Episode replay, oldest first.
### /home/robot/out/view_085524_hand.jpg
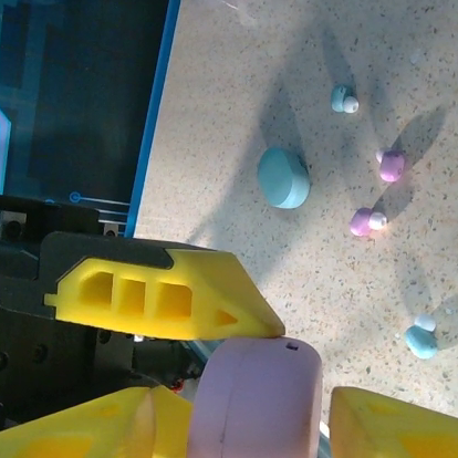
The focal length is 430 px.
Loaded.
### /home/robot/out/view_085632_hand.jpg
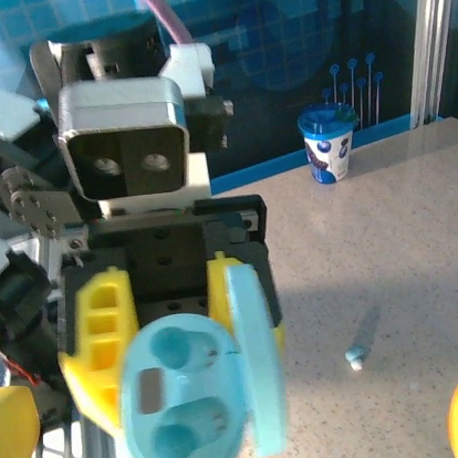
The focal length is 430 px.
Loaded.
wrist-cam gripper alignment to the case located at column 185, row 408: Left by 0.7 inches and down by 1.4 inches.
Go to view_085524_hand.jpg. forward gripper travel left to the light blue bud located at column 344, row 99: 11.3 inches.
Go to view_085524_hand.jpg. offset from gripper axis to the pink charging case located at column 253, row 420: Right by 0.1 inches and down by 0.0 inches.
